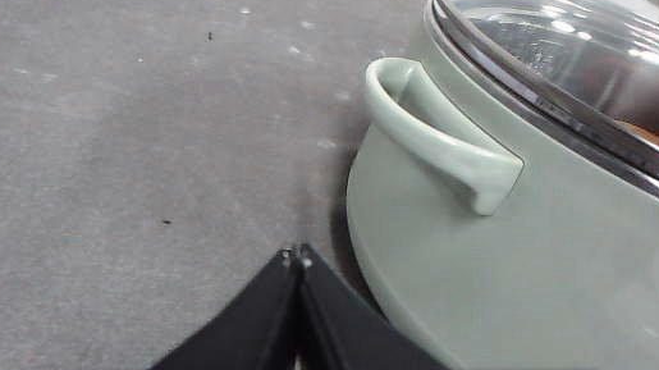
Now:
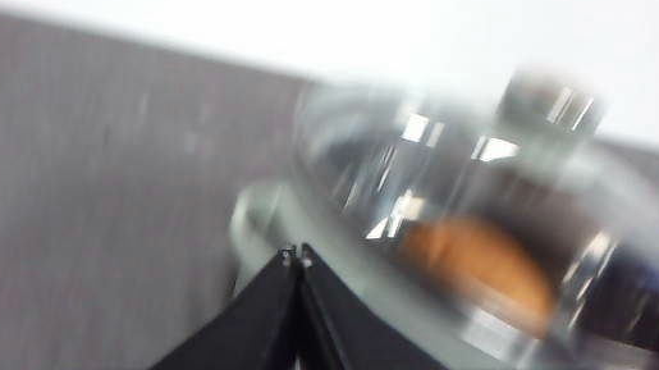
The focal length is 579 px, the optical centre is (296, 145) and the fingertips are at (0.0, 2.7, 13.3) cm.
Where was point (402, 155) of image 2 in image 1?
[550, 45]
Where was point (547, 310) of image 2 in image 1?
out of view
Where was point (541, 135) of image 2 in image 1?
out of view
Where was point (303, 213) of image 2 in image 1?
[443, 87]
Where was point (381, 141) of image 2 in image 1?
[526, 27]
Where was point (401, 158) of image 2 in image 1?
[549, 47]
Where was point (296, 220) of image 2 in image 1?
[434, 93]
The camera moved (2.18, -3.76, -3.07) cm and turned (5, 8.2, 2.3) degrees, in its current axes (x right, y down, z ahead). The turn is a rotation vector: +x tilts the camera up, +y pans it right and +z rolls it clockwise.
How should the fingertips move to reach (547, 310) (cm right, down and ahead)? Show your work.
In image 1: out of view, so can't triangulate
Depth ≈ 30.4 cm
Right of the camera = (x - centre x) · depth / focal length = (547 - 296) · 30.4 / 579 = 13.2 cm
Down from the camera = (y - centre y) · depth / focal length = (310 - 145) · 30.4 / 579 = 8.7 cm
Offset = (right, down, depth) - fingertips = (13.2, 8.7, 30.4) - (0.0, 2.7, 13.3) = (13.2, 6.0, 17.1) cm
Is that point where the fingertips would close? no
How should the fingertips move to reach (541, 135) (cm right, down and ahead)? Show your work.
In image 1: out of view, so can't triangulate
Depth ≈ 27.7 cm
Right of the camera = (x - centre x) · depth / focal length = (541 - 296) · 27.7 / 579 = 11.7 cm
Down from the camera = (y - centre y) · depth / focal length = (135 - 145) · 27.7 / 579 = -0.5 cm
Offset = (right, down, depth) - fingertips = (11.7, -0.5, 27.7) - (0.0, 2.7, 13.3) = (11.7, -3.2, 14.4) cm
Is that point where the fingertips would close? no
